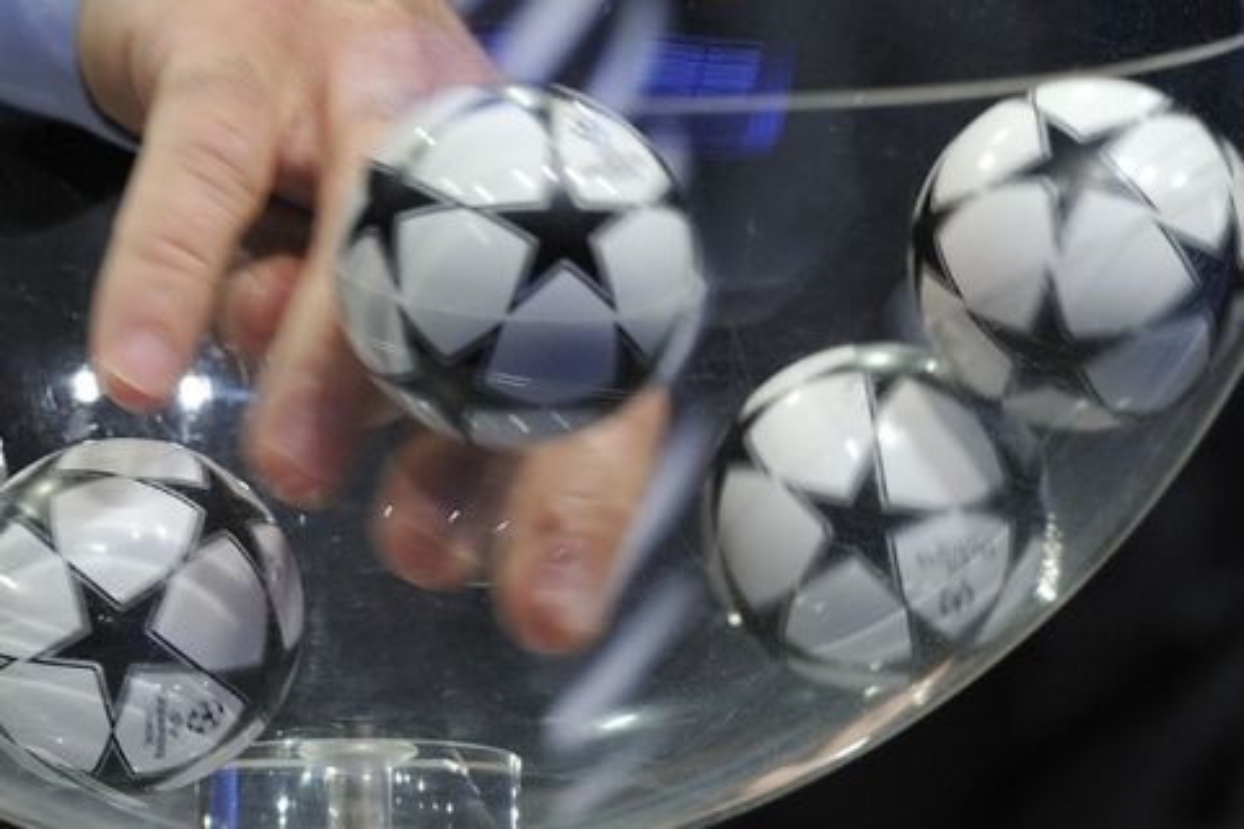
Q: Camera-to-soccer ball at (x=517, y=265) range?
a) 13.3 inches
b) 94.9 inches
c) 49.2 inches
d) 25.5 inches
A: d) 25.5 inches
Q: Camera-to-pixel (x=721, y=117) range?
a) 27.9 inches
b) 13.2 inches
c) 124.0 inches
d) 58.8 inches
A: a) 27.9 inches
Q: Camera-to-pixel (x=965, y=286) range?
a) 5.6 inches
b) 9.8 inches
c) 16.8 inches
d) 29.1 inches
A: d) 29.1 inches
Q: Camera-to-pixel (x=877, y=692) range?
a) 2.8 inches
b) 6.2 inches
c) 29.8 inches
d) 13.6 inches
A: c) 29.8 inches
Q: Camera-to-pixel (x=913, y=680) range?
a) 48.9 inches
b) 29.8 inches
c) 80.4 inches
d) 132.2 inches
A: b) 29.8 inches
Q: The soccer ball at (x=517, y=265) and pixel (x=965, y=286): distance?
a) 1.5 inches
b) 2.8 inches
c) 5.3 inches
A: c) 5.3 inches
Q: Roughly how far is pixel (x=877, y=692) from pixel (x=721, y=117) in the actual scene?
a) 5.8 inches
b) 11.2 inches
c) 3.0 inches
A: a) 5.8 inches
